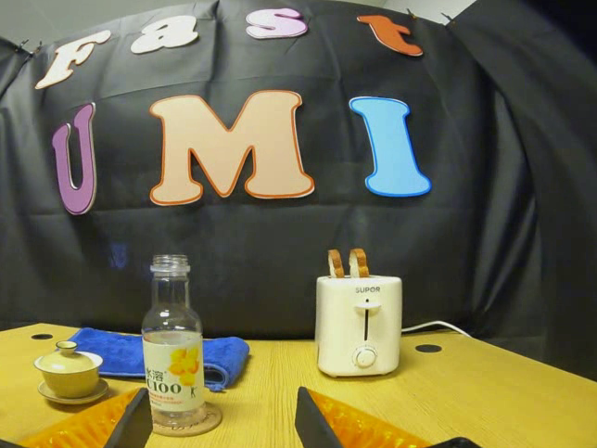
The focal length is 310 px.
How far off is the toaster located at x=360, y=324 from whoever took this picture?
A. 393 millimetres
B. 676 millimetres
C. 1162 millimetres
A. 393 millimetres
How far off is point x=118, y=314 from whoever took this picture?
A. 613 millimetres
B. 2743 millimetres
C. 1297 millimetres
A. 613 millimetres
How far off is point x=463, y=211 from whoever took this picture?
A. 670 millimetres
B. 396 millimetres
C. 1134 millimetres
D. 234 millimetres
A. 670 millimetres
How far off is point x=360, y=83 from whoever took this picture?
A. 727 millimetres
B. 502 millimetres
A. 727 millimetres
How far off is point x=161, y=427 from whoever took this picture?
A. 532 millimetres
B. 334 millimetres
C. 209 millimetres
C. 209 millimetres
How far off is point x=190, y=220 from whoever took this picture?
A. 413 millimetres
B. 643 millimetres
B. 643 millimetres
